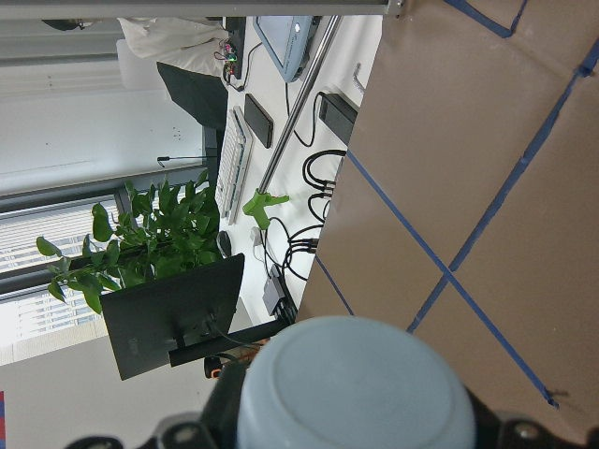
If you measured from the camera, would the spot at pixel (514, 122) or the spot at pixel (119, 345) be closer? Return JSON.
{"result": "spot at pixel (514, 122)"}
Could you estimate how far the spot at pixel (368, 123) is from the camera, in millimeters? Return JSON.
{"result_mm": 581}
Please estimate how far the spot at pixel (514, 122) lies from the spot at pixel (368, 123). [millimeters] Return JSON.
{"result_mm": 220}
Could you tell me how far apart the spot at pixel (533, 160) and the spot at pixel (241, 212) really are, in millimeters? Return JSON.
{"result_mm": 1086}
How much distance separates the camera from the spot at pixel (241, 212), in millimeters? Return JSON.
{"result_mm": 1392}
